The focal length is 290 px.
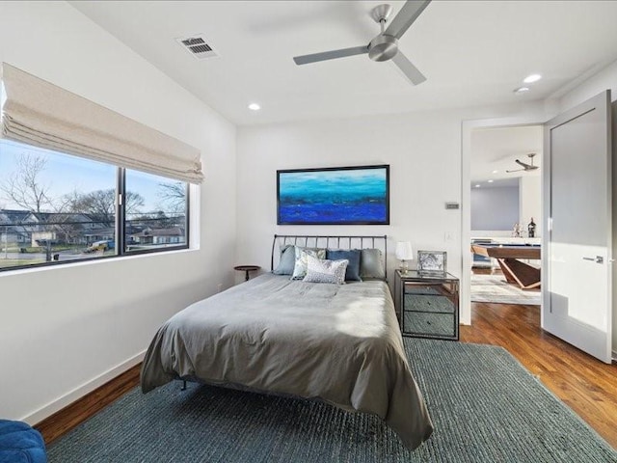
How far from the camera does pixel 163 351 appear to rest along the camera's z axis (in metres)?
1.96

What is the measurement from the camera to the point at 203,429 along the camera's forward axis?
176cm

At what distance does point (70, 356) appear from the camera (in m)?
2.06

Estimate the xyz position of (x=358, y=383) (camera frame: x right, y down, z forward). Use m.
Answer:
(0.28, 0.86, 1.62)

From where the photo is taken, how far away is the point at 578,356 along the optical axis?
279cm

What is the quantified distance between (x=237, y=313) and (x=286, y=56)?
221 centimetres

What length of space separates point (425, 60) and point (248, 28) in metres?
1.59

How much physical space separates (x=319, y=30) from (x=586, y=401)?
3379mm

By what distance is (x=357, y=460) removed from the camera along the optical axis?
1536mm

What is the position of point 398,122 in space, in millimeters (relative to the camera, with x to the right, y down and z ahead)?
(1208, -1467, 3844)

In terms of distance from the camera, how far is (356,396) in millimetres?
1601

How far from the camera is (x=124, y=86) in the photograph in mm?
2438

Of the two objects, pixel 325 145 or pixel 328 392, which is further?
pixel 325 145

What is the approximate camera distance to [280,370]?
1.75 meters

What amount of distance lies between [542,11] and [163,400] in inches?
151

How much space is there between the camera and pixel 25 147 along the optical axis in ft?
6.31

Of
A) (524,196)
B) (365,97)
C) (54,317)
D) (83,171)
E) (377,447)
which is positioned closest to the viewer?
(377,447)

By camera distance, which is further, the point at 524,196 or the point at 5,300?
the point at 524,196

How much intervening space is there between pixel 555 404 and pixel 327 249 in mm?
2460

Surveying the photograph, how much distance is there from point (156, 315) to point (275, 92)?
8.80 feet

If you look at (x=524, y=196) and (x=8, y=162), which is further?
(x=524, y=196)

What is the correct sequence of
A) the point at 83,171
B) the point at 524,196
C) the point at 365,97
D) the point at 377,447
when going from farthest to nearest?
1. the point at 524,196
2. the point at 365,97
3. the point at 83,171
4. the point at 377,447

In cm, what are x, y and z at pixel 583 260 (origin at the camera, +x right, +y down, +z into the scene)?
(276, 29, 287)
